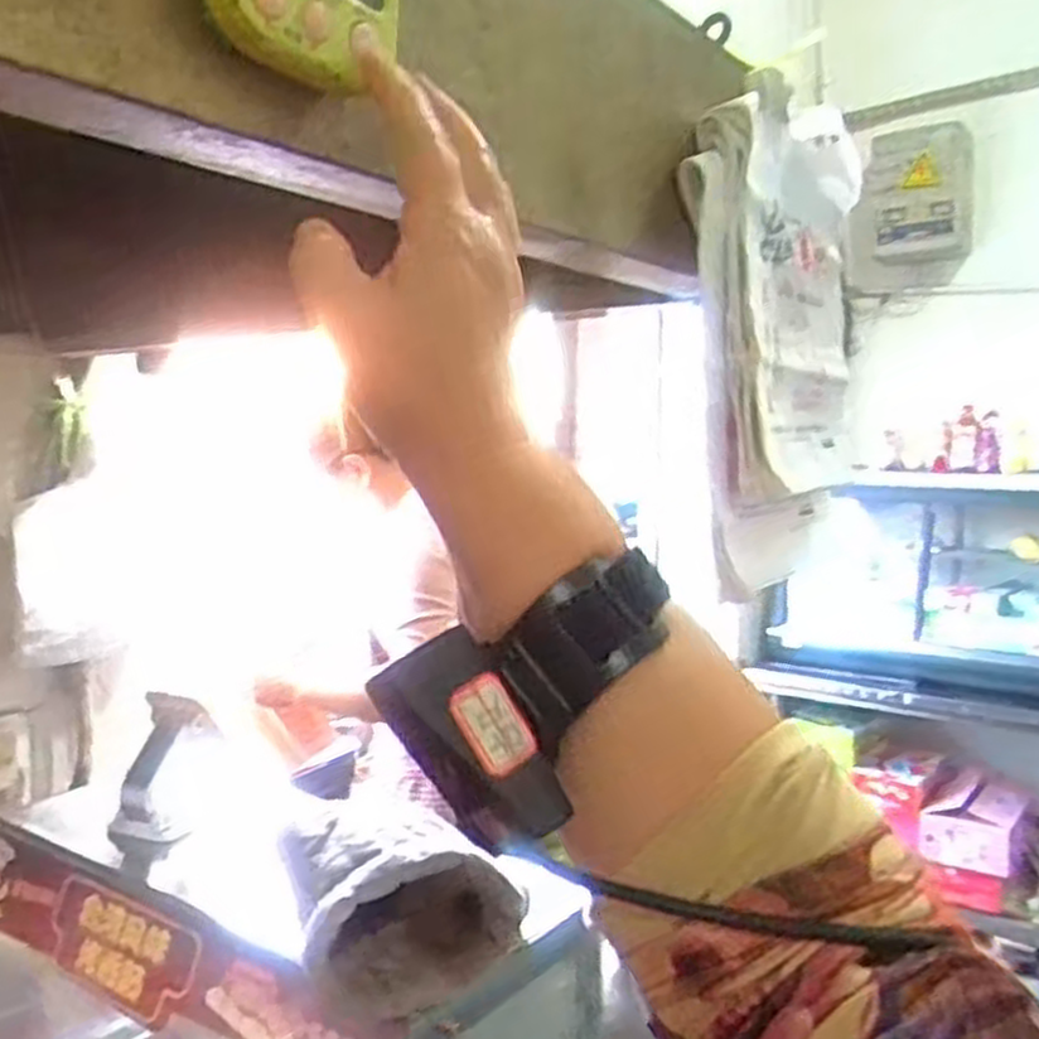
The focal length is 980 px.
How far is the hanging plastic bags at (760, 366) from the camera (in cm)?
66.6
